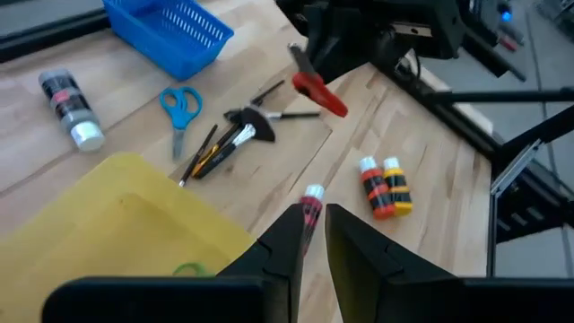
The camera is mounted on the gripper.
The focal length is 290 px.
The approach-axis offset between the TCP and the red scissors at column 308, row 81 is 17.0 centimeters.
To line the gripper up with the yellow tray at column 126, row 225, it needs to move 18.3 centimeters to the left.
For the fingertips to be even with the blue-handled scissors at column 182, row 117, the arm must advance 29.6 centimeters.
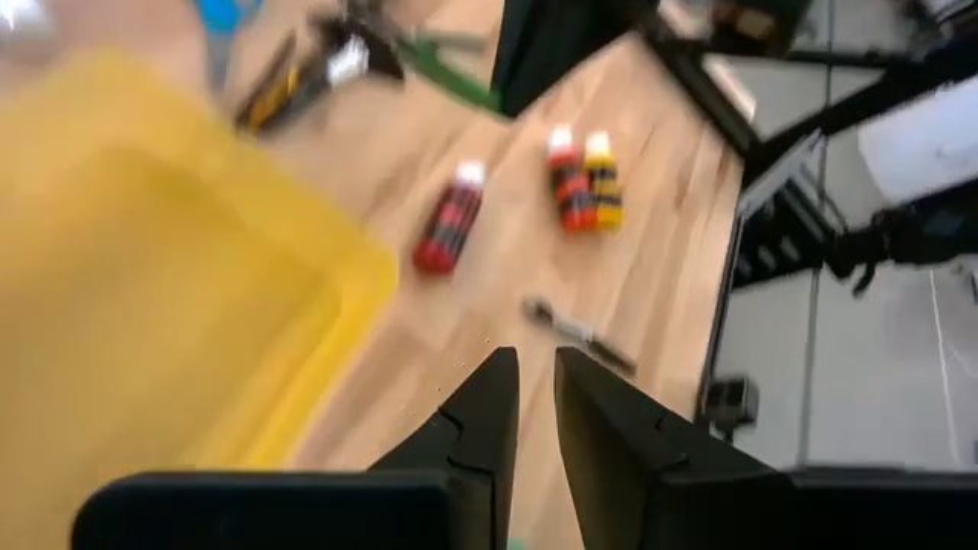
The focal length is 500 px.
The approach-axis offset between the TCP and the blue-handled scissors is 27.9 centimeters.
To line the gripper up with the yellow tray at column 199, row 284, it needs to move 18.2 centimeters to the left.
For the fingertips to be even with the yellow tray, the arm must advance 17.1 centimeters.
